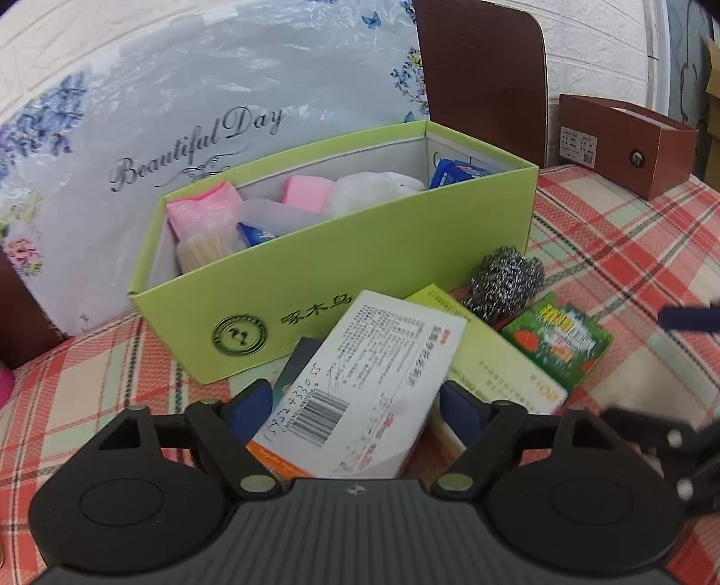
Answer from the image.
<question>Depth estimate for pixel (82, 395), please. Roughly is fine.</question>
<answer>22 centimetres</answer>
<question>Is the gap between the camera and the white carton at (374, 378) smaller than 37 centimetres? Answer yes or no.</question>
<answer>Yes</answer>
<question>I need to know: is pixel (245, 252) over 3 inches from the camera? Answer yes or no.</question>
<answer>Yes</answer>
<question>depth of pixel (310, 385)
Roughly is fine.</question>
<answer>16 centimetres</answer>
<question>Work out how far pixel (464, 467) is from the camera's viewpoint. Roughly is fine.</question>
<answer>7 centimetres</answer>
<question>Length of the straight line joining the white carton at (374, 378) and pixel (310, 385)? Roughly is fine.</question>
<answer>3 centimetres</answer>
